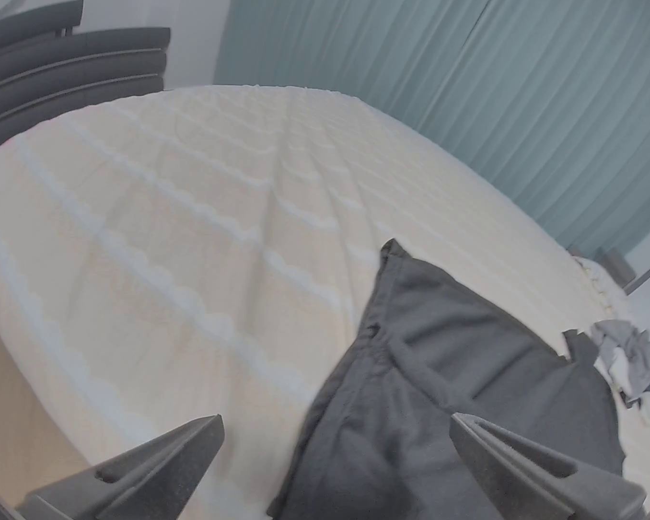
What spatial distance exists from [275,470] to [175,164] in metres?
0.30

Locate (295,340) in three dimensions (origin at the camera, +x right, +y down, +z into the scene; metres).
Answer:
(-0.020, 0.054, 0.163)

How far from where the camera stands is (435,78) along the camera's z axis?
1.20 meters

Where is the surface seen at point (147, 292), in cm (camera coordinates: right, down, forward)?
(-11.9, 1.8, 14.5)

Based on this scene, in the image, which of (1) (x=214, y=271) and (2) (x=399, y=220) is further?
(2) (x=399, y=220)

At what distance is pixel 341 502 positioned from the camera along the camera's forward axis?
0.323 feet

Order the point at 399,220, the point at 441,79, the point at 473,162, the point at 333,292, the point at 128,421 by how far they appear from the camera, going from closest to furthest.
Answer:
1. the point at 128,421
2. the point at 333,292
3. the point at 399,220
4. the point at 441,79
5. the point at 473,162

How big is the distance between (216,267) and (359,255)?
0.14 metres

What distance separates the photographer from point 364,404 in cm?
14.2

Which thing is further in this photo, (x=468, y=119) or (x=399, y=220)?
(x=468, y=119)

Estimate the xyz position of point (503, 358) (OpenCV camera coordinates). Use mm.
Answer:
(200, 105, 225)

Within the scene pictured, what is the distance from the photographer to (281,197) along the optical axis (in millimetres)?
268

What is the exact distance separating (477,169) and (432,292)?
1.51 m

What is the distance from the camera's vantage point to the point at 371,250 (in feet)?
0.86

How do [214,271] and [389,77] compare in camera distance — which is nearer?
[214,271]

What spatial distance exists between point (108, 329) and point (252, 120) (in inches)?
16.51

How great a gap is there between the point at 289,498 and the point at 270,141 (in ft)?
1.35

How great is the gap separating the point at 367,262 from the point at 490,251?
31.9 cm

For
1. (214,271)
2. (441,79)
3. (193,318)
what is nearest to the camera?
(193,318)

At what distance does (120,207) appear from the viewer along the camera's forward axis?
0.18 meters

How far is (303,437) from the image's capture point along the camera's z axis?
0.393ft

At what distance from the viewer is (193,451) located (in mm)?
64

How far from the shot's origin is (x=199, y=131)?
32.9 cm
